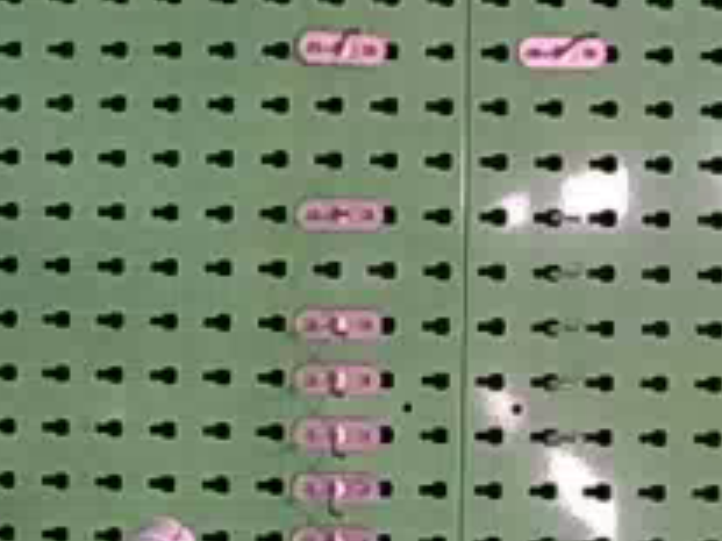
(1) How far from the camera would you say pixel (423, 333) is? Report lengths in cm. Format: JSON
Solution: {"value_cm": 68.9}
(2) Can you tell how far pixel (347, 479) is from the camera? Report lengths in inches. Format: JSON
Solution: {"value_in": 27.4}
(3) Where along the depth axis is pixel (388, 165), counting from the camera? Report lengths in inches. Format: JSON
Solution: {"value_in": 28.0}
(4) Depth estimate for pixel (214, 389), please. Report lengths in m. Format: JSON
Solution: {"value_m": 0.691}
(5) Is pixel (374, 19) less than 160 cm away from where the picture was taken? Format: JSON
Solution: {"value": true}
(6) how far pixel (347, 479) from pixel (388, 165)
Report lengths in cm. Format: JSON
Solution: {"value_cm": 29.3}
